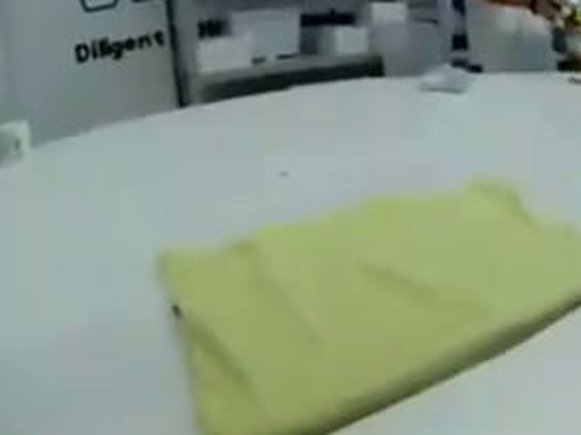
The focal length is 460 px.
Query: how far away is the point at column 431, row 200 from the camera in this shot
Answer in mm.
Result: 462
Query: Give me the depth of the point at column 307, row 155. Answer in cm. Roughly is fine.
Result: 64
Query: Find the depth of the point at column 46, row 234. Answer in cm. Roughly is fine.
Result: 48
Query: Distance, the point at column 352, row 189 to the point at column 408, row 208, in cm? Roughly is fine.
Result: 8
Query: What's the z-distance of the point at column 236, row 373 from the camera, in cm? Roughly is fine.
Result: 26
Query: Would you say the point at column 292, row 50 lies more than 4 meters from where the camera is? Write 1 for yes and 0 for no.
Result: 0
